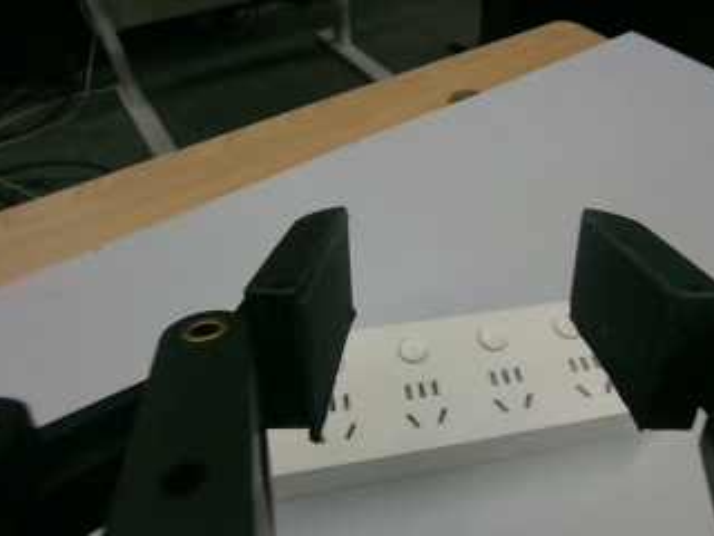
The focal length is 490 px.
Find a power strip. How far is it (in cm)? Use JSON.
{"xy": [480, 387], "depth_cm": 23.4}
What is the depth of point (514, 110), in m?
0.45
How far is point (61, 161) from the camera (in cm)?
137.7
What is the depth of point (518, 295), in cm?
31.1
